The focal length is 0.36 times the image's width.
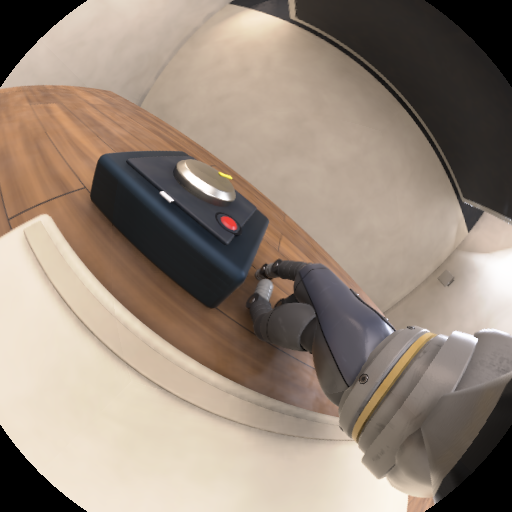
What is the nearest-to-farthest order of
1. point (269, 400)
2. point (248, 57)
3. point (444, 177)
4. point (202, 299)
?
point (269, 400) → point (202, 299) → point (248, 57) → point (444, 177)

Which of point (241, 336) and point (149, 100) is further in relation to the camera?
point (149, 100)

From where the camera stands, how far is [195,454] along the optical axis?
0.044 m

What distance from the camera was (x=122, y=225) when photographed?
0.385 feet

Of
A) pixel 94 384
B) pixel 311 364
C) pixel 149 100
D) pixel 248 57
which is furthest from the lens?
pixel 149 100

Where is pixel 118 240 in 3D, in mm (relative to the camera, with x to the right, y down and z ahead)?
(-112, -13, 121)

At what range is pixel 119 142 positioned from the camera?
0.680 ft

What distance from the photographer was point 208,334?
0.126 m

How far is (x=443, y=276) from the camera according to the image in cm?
137.8

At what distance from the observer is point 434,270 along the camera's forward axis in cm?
156.4

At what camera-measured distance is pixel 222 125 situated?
1.392m

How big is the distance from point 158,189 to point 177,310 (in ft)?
0.293

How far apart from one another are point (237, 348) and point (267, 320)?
0.044m

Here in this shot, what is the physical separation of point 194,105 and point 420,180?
7.728 feet

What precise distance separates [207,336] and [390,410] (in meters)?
0.122

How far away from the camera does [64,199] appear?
0.311 feet

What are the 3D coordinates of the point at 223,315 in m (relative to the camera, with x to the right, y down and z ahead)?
(-0.027, 0.050, 0.149)

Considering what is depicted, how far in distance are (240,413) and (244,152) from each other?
1.749 meters

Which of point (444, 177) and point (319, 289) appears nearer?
point (319, 289)

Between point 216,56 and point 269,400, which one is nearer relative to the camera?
point 269,400

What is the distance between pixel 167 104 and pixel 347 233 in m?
2.312

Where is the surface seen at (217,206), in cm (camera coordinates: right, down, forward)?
(-3.3, -4.2, 15.1)

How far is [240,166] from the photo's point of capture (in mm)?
1558
